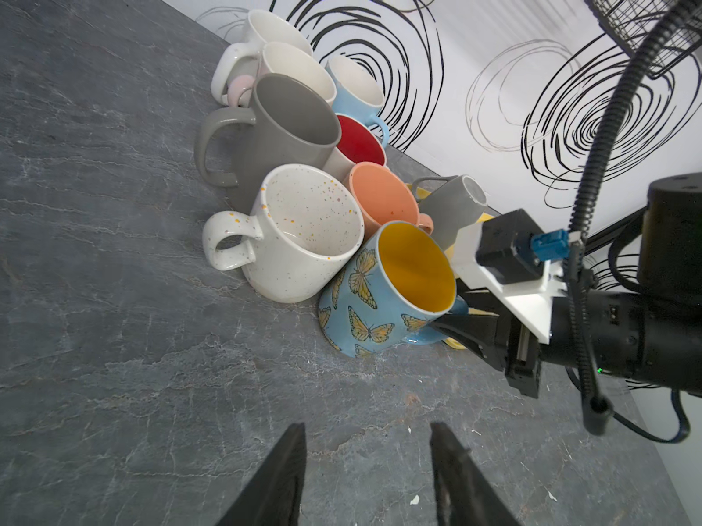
The separation between the fingertips and the butterfly mug at (361, 309) measures 15.2 cm.
Measured at the fingertips, my distance to the speckled mug at (306, 237) is 24.8 cm.
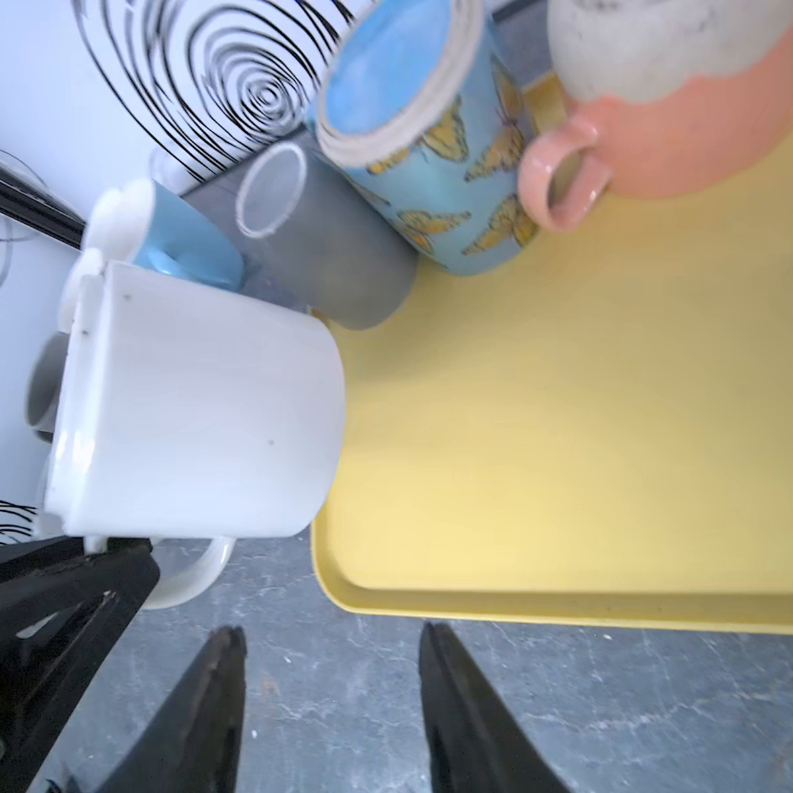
The separation between the fingertips and the butterfly mug at (431, 137) measures 17.5 cm.
Measured at the fingertips, my distance to the grey mug at (323, 234) is 19.5 cm.
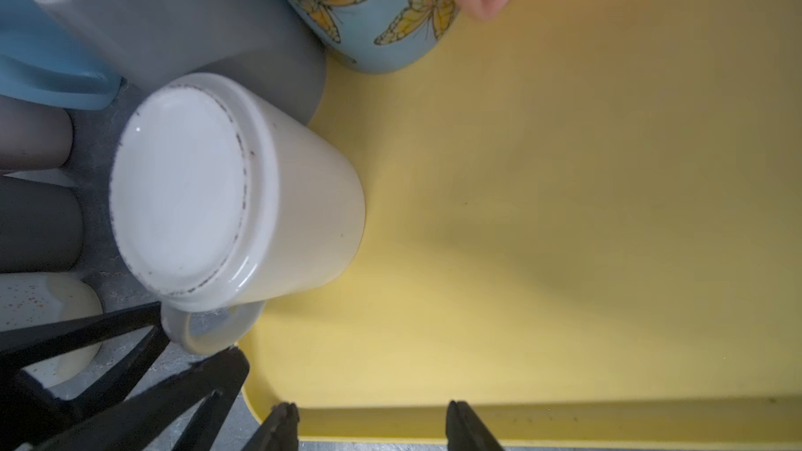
The separation between the fingertips and the grey mug measures 14.5 cm.
